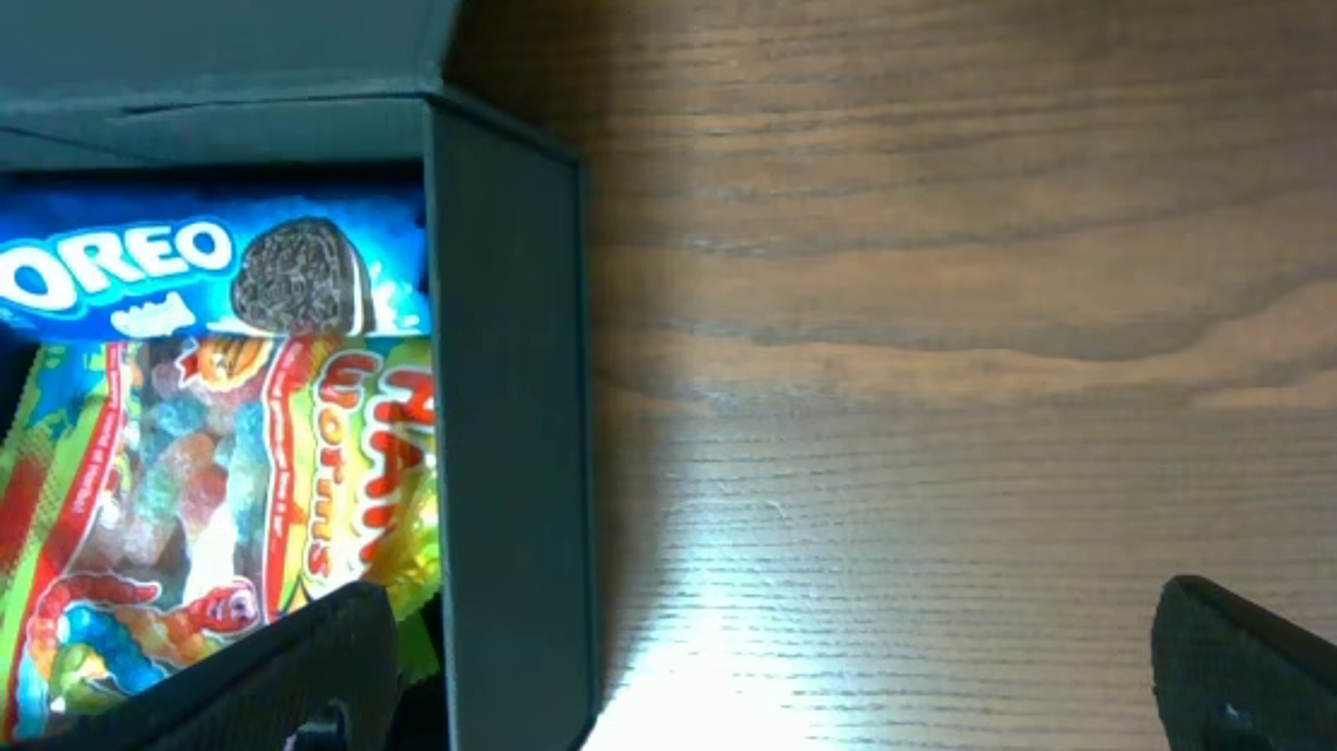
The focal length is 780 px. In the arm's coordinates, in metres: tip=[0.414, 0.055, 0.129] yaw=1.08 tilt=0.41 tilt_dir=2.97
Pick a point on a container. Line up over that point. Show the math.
Container: pixel (504, 407)
Spot straight below the gripper: (830, 450)
Offset right in the image ≈ -0.075 m
Offset up in the image ≈ 0.018 m
Image right, in the arm's axes = (cos(yaw), sin(yaw)) = (cos(1.08), sin(1.08)) = (0.471, 0.882)
Image up, in the arm's axes = (-sin(yaw), cos(yaw)) = (-0.882, 0.471)
Move = offset right × image right + offset up × image up = -0.075 × (0.471, 0.882) + 0.018 × (-0.882, 0.471) = (-0.051, -0.058) m
Goal = tip + move = (0.414, 0.055) + (-0.051, -0.058) = (0.363, -0.003) m
Distance to move = √((-0.051)² + (-0.058)²) = 0.077 m
Lined up already (within 0.02 m)? 0.077 ≥ 0.02, so no
